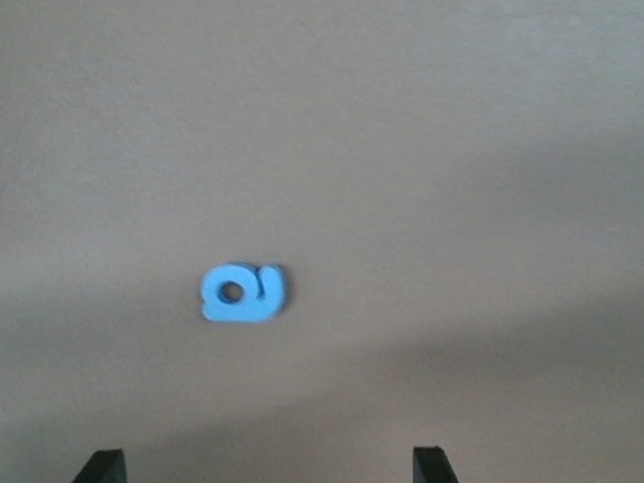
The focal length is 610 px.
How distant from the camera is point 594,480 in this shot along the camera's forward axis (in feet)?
0.857

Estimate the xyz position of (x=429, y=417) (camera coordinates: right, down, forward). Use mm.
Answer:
(46, 75, 261)

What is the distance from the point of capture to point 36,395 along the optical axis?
0.881ft

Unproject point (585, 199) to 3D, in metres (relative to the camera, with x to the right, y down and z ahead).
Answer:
(0.105, -0.017, 0.245)

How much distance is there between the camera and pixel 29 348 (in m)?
0.266

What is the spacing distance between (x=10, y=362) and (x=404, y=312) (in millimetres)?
176

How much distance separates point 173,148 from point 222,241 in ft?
0.142

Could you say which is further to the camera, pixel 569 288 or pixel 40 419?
pixel 40 419

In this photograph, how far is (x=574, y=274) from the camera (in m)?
0.249

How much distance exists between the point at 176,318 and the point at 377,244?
9.2 centimetres

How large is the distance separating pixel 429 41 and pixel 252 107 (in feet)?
0.245

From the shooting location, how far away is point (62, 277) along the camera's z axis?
26.0 cm

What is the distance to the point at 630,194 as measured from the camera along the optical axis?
0.799ft

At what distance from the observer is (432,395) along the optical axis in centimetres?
25.9

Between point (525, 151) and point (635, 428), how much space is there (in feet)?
0.415

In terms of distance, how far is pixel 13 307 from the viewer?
26.3 cm

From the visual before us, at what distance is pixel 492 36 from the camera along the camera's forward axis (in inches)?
9.36

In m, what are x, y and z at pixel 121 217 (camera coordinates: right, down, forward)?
(-0.085, -0.010, 0.255)

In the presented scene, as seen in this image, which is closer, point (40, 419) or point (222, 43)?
point (222, 43)

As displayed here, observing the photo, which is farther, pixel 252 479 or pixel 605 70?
pixel 252 479

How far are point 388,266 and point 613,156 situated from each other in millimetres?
99
